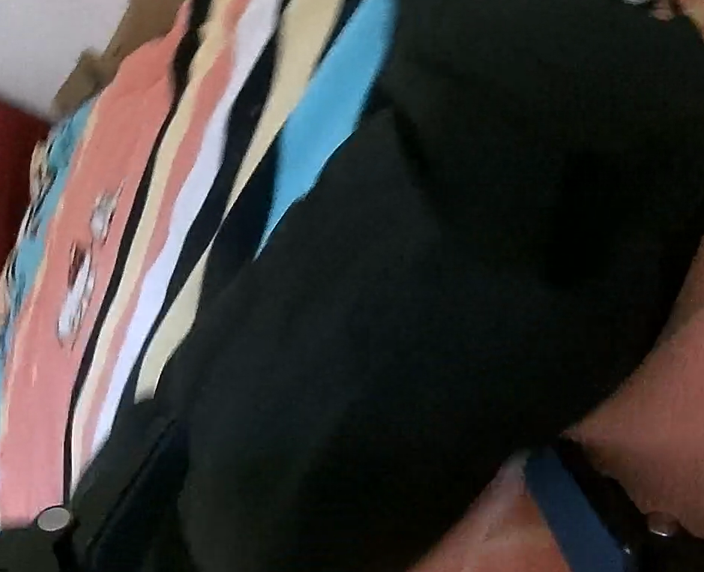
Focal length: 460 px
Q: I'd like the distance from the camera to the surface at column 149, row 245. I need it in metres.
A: 0.369m
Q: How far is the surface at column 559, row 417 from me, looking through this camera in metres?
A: 0.084m
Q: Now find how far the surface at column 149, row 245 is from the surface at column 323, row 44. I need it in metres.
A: 0.235m
